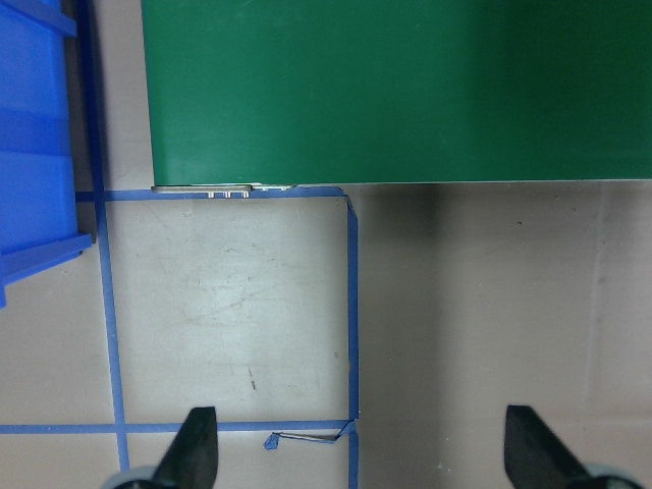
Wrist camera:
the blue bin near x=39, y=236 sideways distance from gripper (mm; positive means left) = 252
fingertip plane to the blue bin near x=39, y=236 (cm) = 23.1
